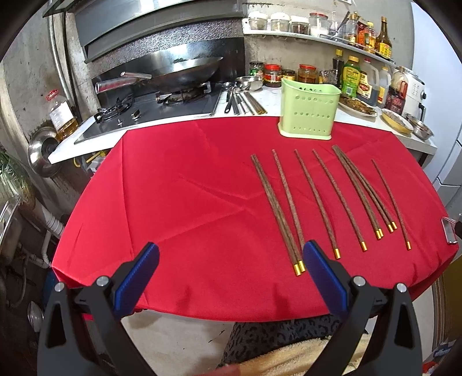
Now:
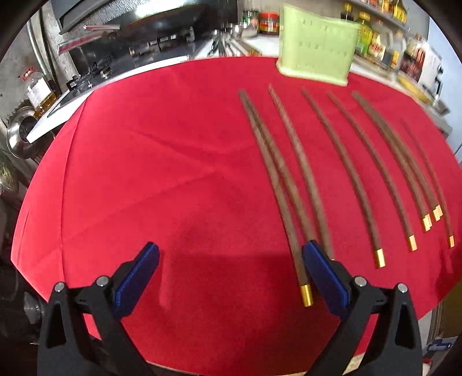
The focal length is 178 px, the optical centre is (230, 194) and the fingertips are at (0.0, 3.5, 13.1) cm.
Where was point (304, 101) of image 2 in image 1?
[296, 160]
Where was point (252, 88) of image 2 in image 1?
[260, 148]
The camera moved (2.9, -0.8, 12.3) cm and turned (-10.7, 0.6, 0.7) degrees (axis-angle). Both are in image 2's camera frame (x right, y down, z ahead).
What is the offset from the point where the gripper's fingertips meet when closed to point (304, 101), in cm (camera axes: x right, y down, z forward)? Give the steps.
Match in image 1: (296, 160)
Lens distortion: too large to triangulate
Estimated depth ~ 20.6 cm
Right of the camera ~ 10.2 cm
Down from the camera ~ -12.9 cm
From the fingertips = (right, down, depth) - fingertips = (10.2, -12.9, 20.6) - (0.0, 3.5, 13.1) = (10.2, -16.4, 7.5) cm
Between the fingers? no
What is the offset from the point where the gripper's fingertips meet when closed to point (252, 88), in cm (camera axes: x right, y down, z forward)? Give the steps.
Match in image 1: (260, 148)
Lens distortion: too large to triangulate
Estimated depth ~ 22.6 cm
Right of the camera ~ 3.2 cm
Down from the camera ~ -15.5 cm
From the fingertips = (right, down, depth) - fingertips = (3.2, -15.5, 22.6) - (0.0, 3.5, 13.1) = (3.2, -19.0, 9.5) cm
Between the fingers? no
